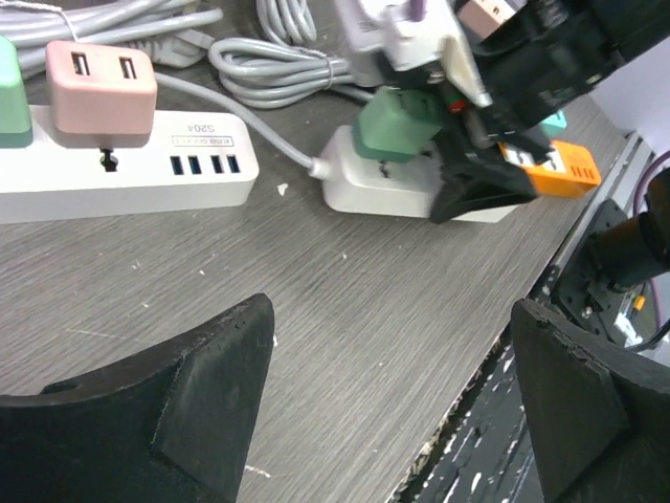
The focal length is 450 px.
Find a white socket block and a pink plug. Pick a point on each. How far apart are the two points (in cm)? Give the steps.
White socket block: at (370, 188), depth ≈ 28.8 cm
Pink plug: at (101, 78), depth ≈ 19.8 cm
Offset in the image plane ≈ 11.9 cm
Depth offset = 28.8 - 19.8 = 9.0 cm
Straight-line distance = sqrt(offset in the image plane^2 + depth offset^2) = sqrt(11.9^2 + 9.0^2) = 14.9 cm
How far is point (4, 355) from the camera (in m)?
0.200
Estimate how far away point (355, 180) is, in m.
0.283
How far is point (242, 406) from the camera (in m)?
0.120
